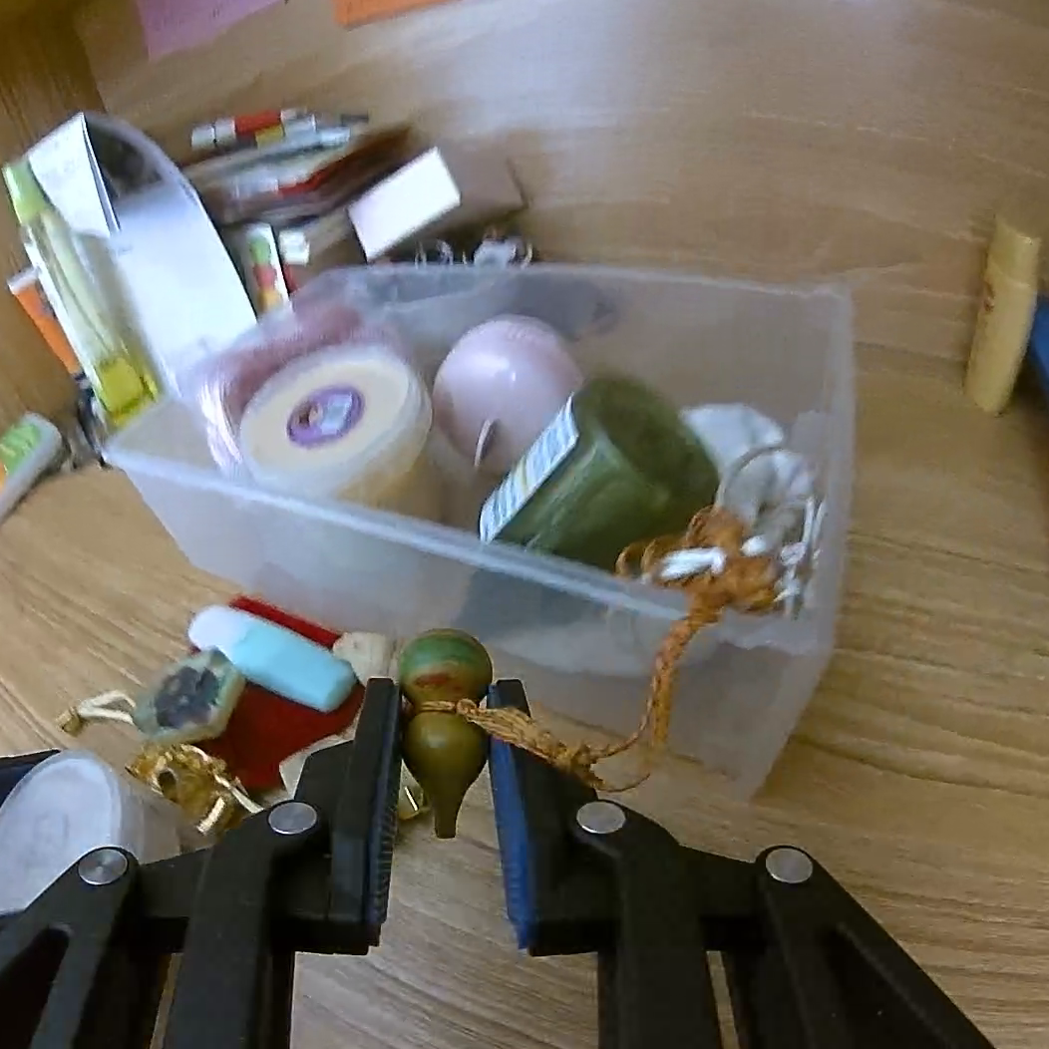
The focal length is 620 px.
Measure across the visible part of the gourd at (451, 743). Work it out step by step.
True span ≈ 3.6 cm
Opposite edges: (440, 629), (459, 811)
Apparent span = sqrt((459 - 440)^2 + (811 - 629)^2) = 183 px
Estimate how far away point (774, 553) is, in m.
0.106
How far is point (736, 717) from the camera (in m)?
0.129
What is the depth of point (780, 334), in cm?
20.1
